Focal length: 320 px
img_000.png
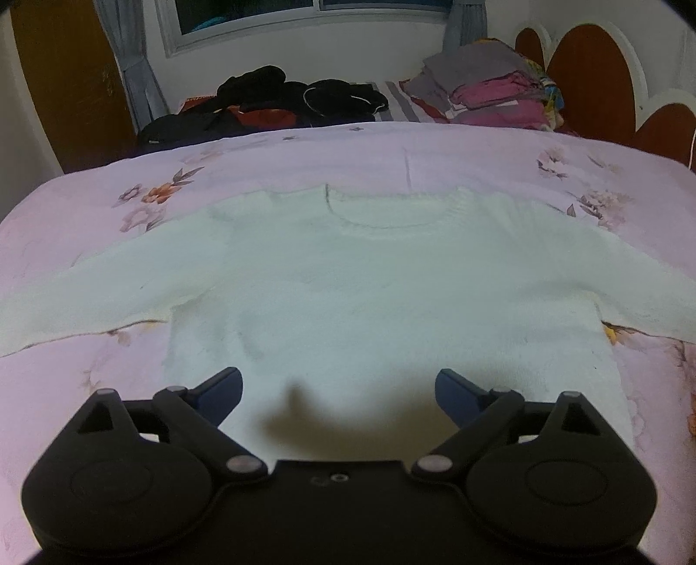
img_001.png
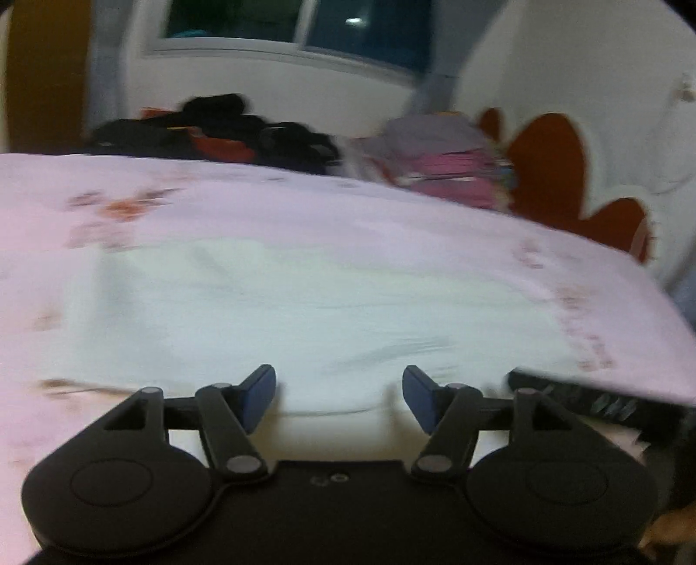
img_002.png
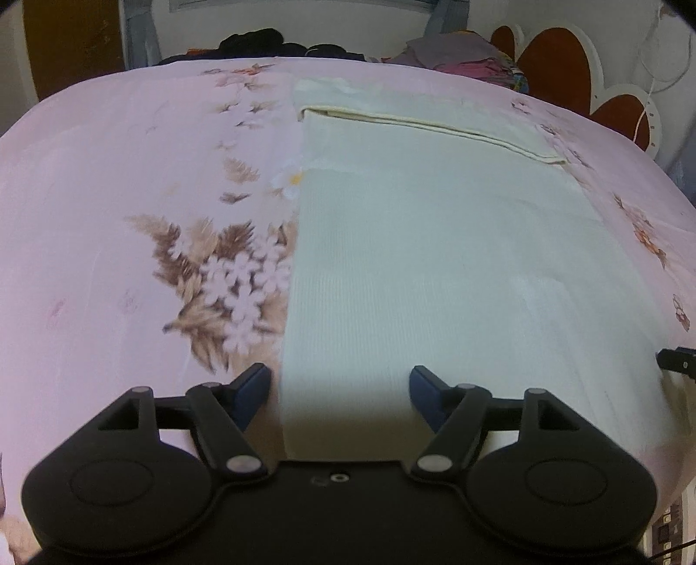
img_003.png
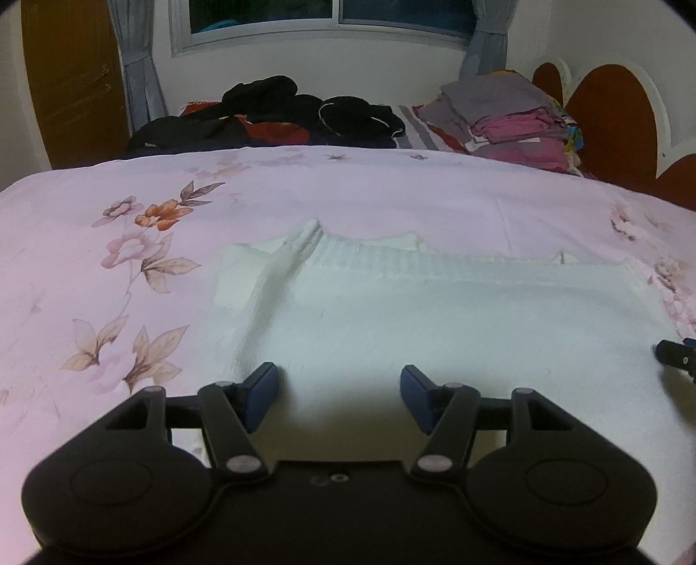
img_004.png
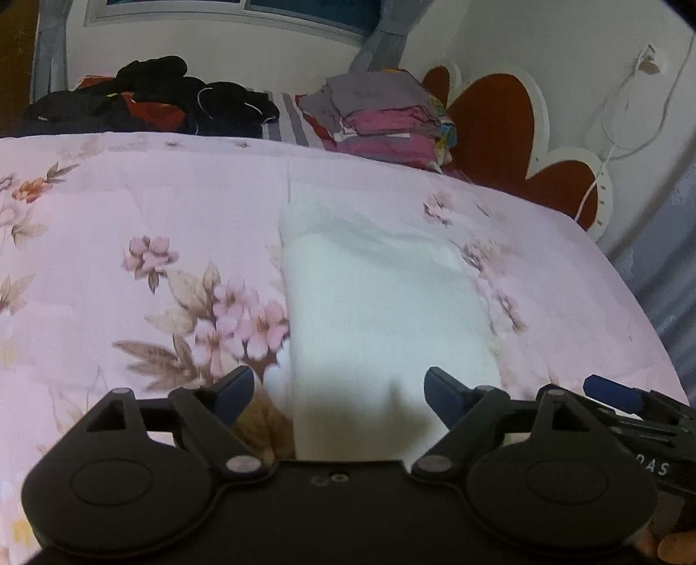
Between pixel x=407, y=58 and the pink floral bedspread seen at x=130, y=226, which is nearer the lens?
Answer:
the pink floral bedspread seen at x=130, y=226
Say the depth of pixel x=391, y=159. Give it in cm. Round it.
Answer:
roughly 118 cm
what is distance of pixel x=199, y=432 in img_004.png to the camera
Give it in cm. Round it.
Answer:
roughly 7 cm
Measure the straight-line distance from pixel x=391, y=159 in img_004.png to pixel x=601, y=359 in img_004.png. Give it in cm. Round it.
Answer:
roughly 105 cm
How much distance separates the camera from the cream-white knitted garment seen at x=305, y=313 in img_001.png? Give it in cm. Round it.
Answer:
roughly 24 cm
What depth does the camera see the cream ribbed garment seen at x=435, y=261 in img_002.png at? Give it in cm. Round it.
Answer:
roughly 21 cm
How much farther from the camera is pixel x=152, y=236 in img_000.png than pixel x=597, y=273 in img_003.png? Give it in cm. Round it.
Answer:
8 cm
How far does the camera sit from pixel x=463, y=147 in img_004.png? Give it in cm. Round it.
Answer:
roughly 133 cm
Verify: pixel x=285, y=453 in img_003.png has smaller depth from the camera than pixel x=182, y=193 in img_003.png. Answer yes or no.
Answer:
yes
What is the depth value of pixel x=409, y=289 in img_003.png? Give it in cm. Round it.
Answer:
roughly 21 cm
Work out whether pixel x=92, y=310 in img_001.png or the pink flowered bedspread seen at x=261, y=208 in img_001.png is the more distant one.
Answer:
the pink flowered bedspread seen at x=261, y=208 in img_001.png
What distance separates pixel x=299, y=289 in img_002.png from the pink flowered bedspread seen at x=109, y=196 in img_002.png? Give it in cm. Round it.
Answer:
roughly 20 cm
